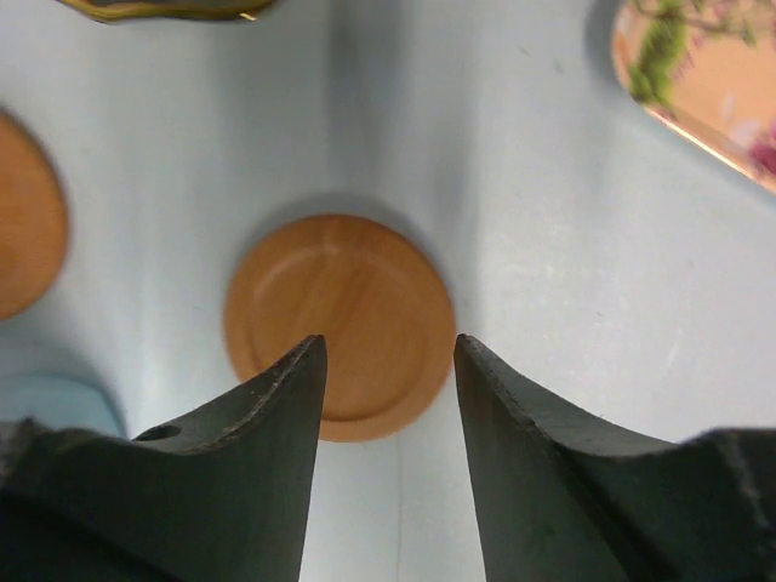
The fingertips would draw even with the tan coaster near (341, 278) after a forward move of 3.3cm.
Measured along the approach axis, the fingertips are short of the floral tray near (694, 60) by 6.8cm.
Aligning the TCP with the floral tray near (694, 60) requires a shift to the right.
